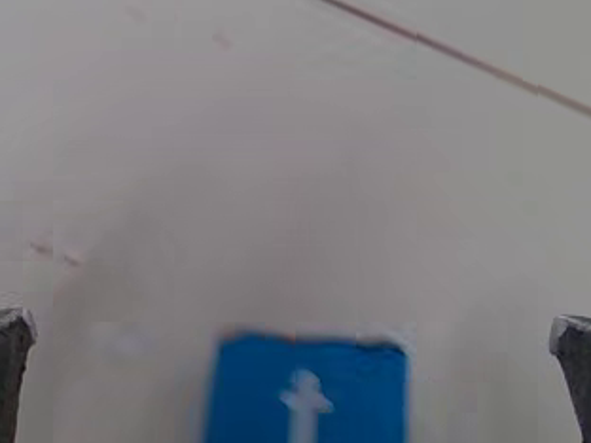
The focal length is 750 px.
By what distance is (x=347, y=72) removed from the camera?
7.10 inches

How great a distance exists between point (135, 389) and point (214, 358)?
1.6 cm

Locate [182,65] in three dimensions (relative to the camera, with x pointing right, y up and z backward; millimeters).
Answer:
(-26, 36, -175)

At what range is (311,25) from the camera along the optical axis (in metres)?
0.190

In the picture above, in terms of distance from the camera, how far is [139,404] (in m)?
0.117

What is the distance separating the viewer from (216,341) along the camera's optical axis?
12.7 centimetres

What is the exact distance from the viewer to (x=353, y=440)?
0.105 meters

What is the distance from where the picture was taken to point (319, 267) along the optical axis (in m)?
0.140

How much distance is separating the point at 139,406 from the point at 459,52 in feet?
0.387

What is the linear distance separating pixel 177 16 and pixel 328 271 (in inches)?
3.32

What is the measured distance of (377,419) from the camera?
0.353ft

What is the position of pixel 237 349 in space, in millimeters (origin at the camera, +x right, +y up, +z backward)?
(-9, -20, -114)

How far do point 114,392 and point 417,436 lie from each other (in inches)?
1.90

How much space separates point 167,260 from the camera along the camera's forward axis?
0.452 ft

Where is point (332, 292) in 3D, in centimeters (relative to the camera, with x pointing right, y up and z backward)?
(0.6, -1.3, -13.6)

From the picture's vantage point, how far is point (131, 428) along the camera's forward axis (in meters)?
0.114
